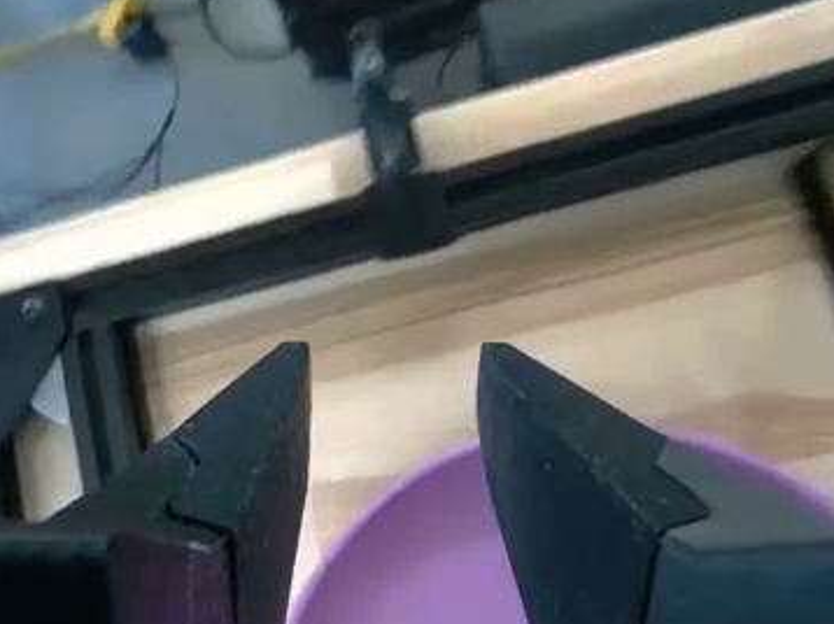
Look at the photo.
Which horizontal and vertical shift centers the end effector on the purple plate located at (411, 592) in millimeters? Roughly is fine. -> 13 mm right and 130 mm down in the end effector's frame.
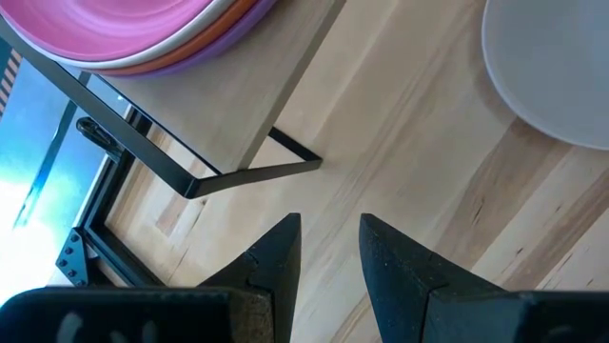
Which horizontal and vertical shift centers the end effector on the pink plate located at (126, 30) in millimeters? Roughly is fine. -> 91 mm left and 69 mm up in the end effector's frame.
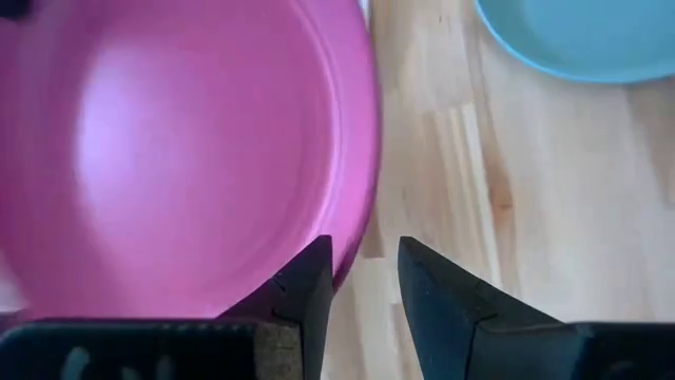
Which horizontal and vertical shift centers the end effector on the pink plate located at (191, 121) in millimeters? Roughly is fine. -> 73 mm left and 35 mm up in the end effector's frame.
